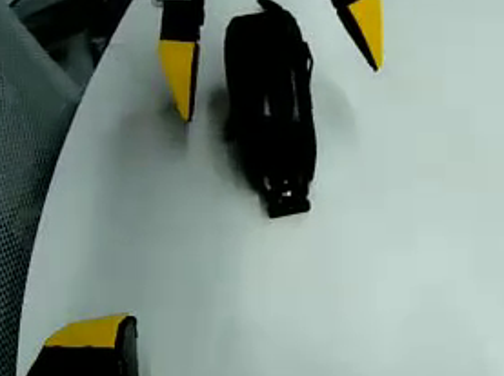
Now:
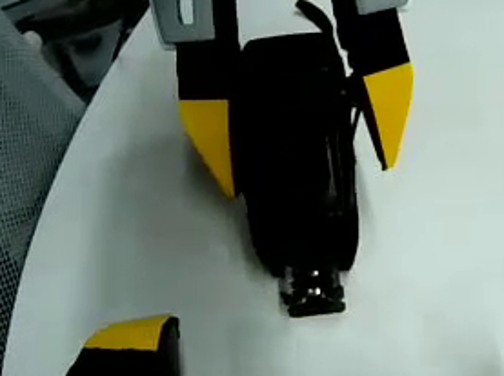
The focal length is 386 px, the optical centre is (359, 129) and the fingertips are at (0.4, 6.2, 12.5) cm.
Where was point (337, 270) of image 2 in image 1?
[302, 180]
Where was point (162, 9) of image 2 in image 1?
out of view
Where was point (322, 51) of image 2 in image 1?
[284, 21]
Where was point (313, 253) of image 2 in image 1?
[283, 164]
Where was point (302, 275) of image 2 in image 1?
[277, 182]
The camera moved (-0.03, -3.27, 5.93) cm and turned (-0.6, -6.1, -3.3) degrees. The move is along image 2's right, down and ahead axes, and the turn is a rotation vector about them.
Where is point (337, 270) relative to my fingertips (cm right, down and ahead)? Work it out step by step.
Same point in image 1: (302, 180)
Lens distortion: small
With the camera's turn undone = (302, 180) rotated by (0.6, 6.1, 3.3) degrees = (341, 173)
Shift in y = 173 - 270 = -97 px
Pixels from centre = 173 - 129 = 44 px
Depth = (focal length × move down - pixels from centre × move ahead) / shift = (386 × (-3.27) - 44 × 5.93) / (-97) = (-1262.22 - 260.92) / (-97) = -1523.14 / (-97) = 15.7 cm
Right of the camera ≈ -0.9 cm
Down from the camera ≈ 6.0 cm
From the fingertips = (right, down, depth) - fingertips = (-0.9, 6.0, 15.7) - (0.4, 6.2, 12.5) = (-1.3, -0.2, 3.2) cm
Would closing now pinch that exact spot? no
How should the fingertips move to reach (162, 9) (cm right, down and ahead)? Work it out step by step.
Same point in image 1: out of view, so can't triangulate
Depth by eye ≈ 13.3 cm
Right of the camera ≈ -7.8 cm
Down from the camera ≈ -4.7 cm
From the fingertips = (right, down, depth) - fingertips = (-7.8, -4.7, 13.3) - (0.4, 6.2, 12.5) = (-8.2, -10.9, 0.8) cm
Would closing now pinch that exact spot? no
